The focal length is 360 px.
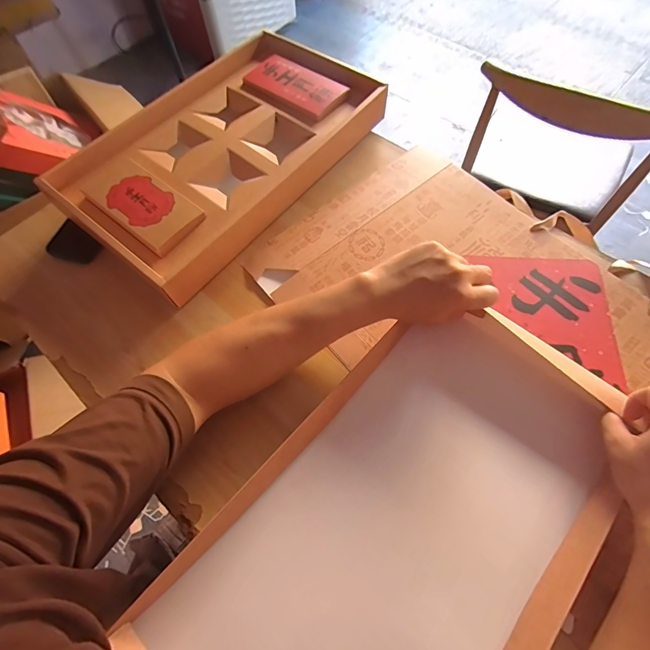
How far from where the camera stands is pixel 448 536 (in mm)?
385

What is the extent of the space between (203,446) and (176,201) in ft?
1.099

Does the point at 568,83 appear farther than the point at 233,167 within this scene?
Yes

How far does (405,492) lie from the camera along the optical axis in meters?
0.412

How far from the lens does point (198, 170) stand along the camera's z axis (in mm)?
551

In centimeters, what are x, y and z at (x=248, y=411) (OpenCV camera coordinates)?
(-8.8, 9.9, 41.9)

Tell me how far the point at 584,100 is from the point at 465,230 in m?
0.515

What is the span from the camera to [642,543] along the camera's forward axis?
29.8 centimetres

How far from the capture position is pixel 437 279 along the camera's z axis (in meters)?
0.378

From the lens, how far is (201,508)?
0.384 metres

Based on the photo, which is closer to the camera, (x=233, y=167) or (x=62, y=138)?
(x=233, y=167)

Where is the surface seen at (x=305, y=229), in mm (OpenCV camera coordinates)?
(-29, -140, 533)

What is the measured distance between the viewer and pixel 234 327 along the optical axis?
0.385m

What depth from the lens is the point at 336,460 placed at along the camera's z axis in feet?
1.354

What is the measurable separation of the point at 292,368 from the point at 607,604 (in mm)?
356

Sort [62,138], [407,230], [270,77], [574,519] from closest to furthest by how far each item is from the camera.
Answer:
[574,519] → [407,230] → [270,77] → [62,138]

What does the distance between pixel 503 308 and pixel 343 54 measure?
2.327m

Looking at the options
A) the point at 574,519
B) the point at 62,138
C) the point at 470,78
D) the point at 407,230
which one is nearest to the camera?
the point at 574,519

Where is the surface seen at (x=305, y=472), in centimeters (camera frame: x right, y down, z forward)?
(-2.1, 16.2, 40.1)

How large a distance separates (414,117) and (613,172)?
1.137 meters

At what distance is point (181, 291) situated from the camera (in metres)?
0.475

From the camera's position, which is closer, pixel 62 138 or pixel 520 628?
pixel 520 628

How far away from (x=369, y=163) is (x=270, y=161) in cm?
18.1
